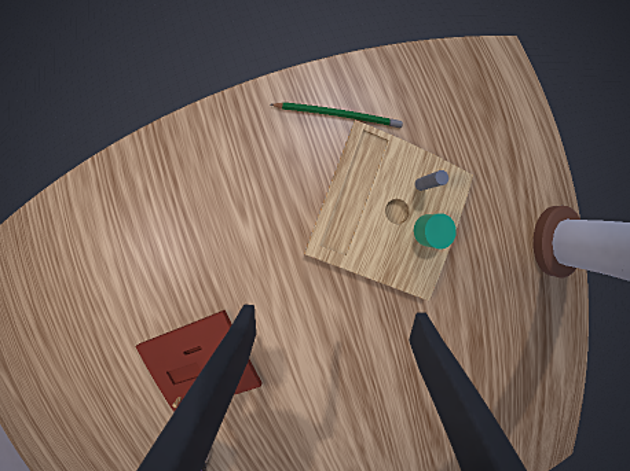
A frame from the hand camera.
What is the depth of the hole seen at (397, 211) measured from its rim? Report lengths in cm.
1.2
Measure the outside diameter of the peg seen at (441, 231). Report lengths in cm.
3.2
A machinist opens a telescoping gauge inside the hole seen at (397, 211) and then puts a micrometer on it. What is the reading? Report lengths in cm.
2.4
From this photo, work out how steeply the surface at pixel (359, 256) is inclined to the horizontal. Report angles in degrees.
0
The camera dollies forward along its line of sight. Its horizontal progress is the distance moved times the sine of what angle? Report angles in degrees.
3
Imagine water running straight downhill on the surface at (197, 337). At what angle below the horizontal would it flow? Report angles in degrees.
0
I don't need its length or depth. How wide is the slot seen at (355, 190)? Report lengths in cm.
2.6
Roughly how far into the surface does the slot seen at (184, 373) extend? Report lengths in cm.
0.5
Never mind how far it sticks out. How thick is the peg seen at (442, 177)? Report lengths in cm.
1.2
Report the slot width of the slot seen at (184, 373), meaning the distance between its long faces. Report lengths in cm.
1.8
